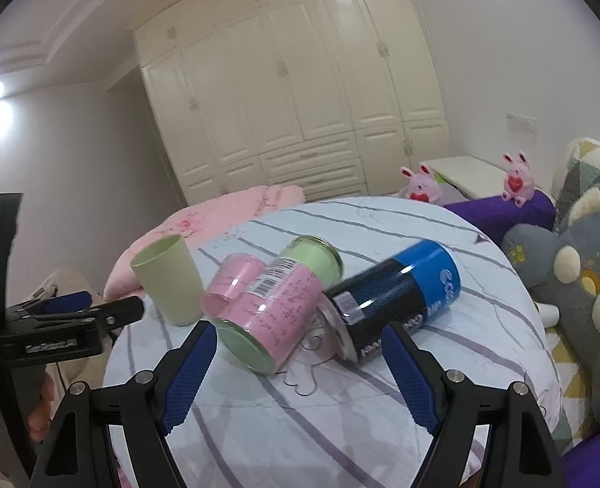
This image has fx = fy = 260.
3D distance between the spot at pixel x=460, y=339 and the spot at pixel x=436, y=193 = 54.6 cm.
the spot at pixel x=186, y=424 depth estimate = 16.2 cm.
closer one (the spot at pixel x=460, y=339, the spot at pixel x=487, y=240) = The spot at pixel x=460, y=339.
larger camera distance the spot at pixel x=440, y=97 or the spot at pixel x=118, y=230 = The spot at pixel x=118, y=230.
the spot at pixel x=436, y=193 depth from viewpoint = 61.3 cm.
